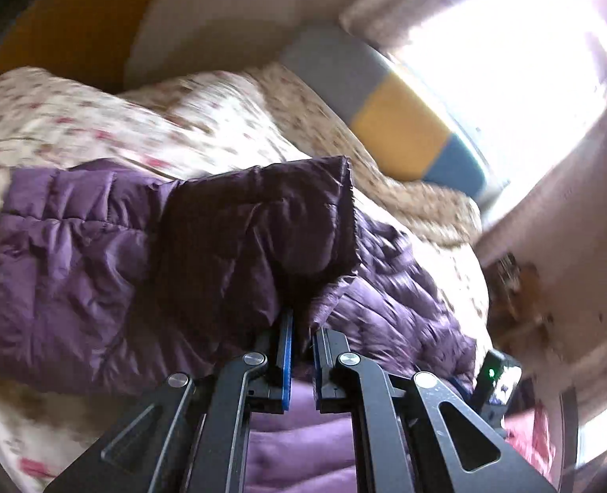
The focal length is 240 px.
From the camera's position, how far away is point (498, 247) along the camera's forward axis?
1.153 meters

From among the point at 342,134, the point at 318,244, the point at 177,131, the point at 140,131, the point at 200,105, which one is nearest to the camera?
the point at 318,244

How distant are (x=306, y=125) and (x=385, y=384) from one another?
0.868m

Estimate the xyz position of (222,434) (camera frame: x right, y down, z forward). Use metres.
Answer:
(-0.020, 0.047, 0.045)

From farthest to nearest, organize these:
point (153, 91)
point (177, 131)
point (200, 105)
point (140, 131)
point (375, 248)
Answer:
point (153, 91) → point (200, 105) → point (375, 248) → point (177, 131) → point (140, 131)

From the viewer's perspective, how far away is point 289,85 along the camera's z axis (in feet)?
2.348

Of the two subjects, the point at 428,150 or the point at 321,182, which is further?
the point at 428,150

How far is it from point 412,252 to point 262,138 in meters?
0.403

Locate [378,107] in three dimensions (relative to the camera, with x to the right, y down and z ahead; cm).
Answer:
(28.3, -52.3, 77.6)

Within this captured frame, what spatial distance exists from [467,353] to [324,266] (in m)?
0.393

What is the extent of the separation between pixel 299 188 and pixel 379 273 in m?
0.249

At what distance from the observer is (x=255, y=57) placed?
81.2cm

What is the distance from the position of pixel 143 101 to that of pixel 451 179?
1203 mm

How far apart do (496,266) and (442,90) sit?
1205mm

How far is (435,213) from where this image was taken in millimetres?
1000

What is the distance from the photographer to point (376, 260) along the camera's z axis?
0.345 metres

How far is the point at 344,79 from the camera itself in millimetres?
726

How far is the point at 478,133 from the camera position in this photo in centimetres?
104.1

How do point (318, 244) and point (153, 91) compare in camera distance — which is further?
point (153, 91)

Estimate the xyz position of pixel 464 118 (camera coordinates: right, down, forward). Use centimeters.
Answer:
(90.3, -72.0, 100.6)

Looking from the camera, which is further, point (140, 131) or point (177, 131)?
point (177, 131)

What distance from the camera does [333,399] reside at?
2.63 inches

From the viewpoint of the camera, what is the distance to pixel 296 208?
0.413 ft
